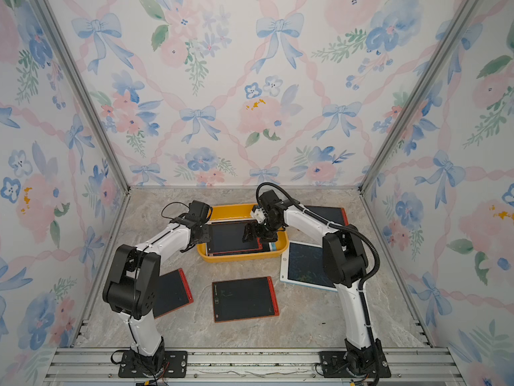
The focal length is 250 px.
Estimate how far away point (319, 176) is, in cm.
121.9
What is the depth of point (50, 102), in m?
0.76
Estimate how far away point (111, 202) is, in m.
1.15
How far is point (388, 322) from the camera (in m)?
0.84
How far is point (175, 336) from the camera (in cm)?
81.1
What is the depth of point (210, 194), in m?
1.21
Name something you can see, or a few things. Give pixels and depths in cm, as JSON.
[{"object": "aluminium front rail frame", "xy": [212, 375], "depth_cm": 74.4}]
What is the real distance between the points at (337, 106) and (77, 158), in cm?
98.0
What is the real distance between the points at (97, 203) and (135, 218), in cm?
16.1
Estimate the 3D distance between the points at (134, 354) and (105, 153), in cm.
80.1
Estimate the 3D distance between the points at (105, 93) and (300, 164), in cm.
84.9
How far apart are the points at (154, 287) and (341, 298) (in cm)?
46.2
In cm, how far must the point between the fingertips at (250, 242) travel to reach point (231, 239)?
8.1
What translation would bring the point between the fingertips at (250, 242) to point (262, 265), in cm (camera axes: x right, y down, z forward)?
4.4, 8.4, -3.1
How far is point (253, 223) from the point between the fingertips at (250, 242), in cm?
11.1
